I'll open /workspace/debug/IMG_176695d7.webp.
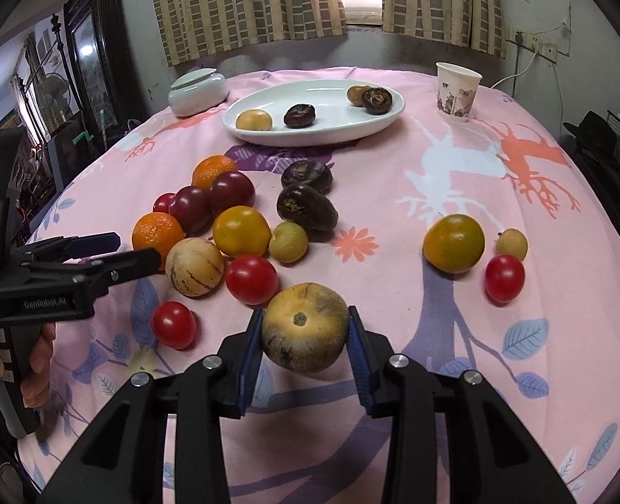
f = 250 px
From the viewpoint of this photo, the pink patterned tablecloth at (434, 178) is 216 mm away.
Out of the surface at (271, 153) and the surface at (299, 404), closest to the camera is the surface at (299, 404).
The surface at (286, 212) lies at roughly 168 mm from the camera.
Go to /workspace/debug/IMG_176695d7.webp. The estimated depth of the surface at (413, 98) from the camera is 358 mm.
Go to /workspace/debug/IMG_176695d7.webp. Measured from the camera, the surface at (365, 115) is 316 mm away.
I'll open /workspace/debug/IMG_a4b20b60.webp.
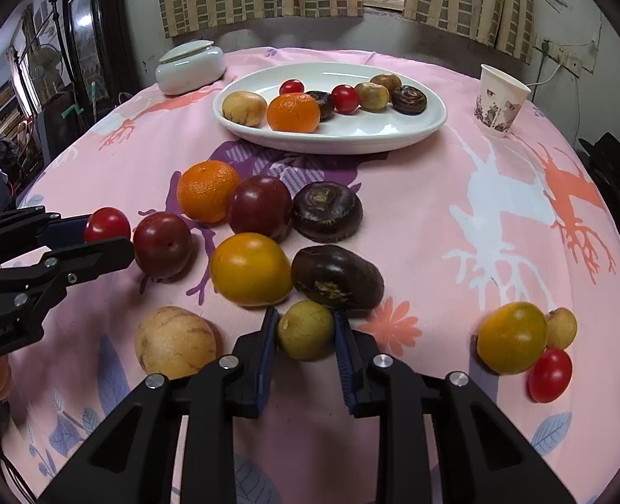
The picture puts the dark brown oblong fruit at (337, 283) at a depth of 105 mm.
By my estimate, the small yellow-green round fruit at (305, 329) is 104 mm from the camera.
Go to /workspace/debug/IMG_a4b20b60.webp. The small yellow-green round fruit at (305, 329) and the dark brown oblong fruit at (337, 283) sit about 24 mm from each other.
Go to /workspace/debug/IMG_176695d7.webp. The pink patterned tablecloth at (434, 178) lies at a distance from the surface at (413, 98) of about 251 mm.
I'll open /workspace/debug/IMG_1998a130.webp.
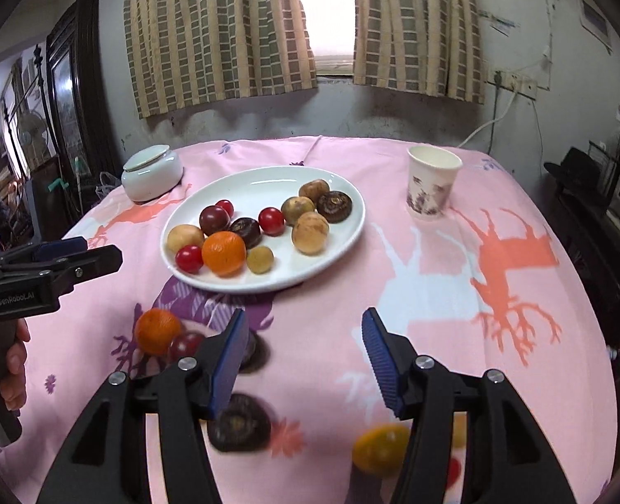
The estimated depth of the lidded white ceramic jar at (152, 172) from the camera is 397 mm.
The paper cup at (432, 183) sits 266 mm from the camera.
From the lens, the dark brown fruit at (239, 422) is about 137 mm away.
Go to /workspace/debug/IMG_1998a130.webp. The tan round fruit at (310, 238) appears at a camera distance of 260 mm.
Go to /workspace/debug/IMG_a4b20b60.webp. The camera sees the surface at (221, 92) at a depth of 241 mm.
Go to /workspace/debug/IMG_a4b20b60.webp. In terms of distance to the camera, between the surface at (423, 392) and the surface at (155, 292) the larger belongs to the surface at (155, 292).
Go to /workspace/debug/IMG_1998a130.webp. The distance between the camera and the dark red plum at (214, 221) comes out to 284 mm.
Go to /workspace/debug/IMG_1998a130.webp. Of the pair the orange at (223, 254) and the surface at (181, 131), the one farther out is the surface at (181, 131).
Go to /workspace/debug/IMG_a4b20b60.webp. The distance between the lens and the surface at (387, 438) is 50 mm.
